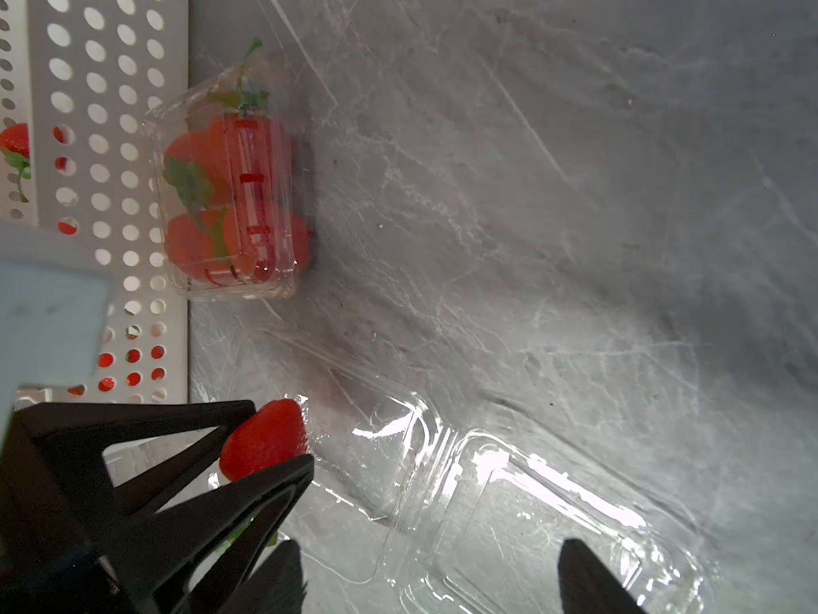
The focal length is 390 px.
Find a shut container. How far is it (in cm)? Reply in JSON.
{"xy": [231, 205], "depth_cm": 18.9}
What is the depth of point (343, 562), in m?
0.235
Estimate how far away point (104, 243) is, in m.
0.228
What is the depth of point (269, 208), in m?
0.187
